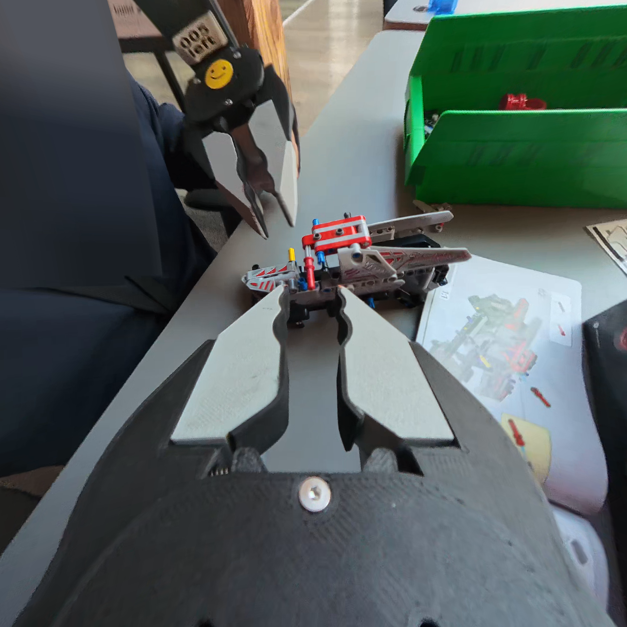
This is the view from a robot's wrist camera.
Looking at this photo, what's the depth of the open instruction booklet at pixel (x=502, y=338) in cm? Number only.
22.4
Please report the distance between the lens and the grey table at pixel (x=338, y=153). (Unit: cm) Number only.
37.5
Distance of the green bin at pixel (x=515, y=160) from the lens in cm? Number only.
24.8
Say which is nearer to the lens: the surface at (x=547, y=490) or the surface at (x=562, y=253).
surface at (x=547, y=490)
